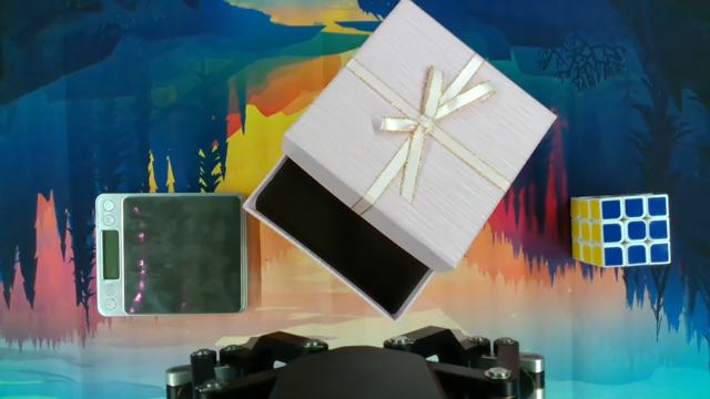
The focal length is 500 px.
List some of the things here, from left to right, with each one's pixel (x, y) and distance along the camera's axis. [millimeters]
- silver digital scale: [158, 254]; 429 mm
- white gift box: [387, 180]; 350 mm
- rubik's cube: [631, 229]; 394 mm

